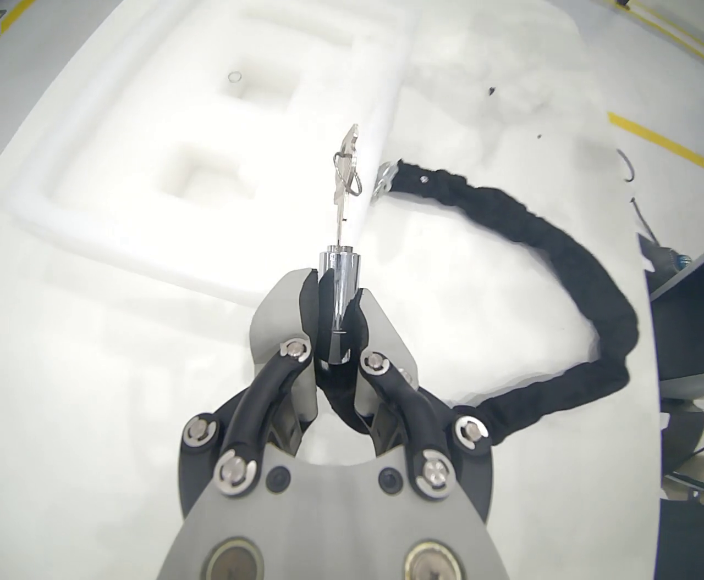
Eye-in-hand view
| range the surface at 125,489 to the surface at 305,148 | 23 cm. |
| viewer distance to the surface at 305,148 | 18 cm. |
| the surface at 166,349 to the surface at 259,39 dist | 25 cm. |
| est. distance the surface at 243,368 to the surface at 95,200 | 13 cm. |
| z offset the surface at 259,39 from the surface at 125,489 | 7 cm. |
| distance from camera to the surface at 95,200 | 14 cm. |
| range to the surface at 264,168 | 17 cm. |
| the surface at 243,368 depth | 17 cm. |
